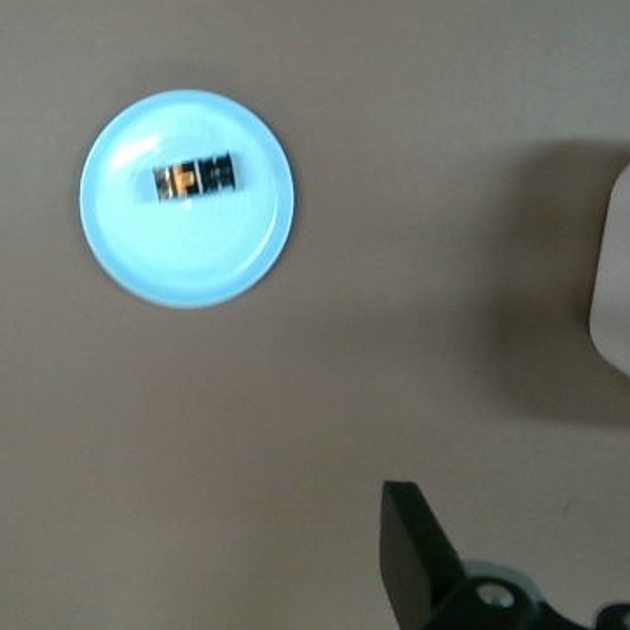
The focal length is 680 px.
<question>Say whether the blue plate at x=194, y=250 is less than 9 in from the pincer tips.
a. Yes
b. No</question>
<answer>b</answer>
